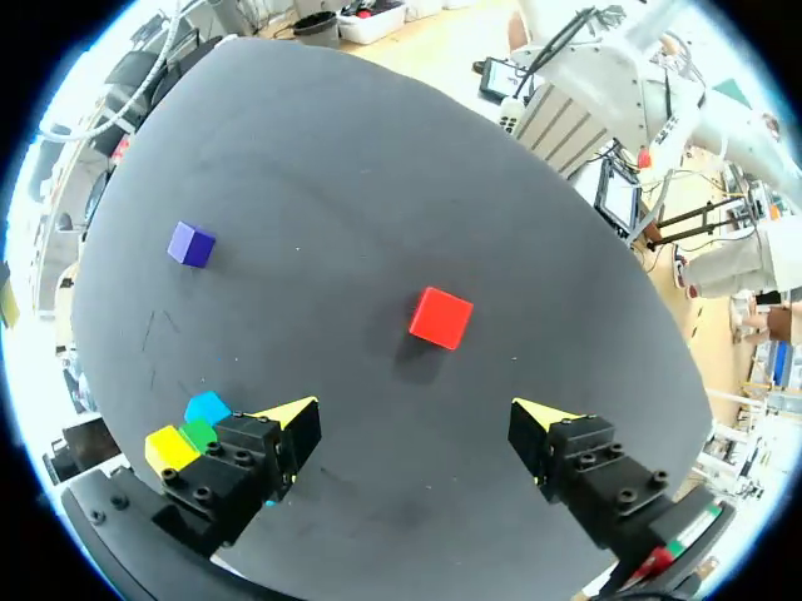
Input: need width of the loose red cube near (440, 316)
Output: 3.2 centimetres
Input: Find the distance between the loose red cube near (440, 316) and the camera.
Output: 15.7 centimetres
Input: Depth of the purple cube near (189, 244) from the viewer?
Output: 15.3 centimetres
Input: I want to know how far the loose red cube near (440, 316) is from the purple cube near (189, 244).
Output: 20.6 centimetres
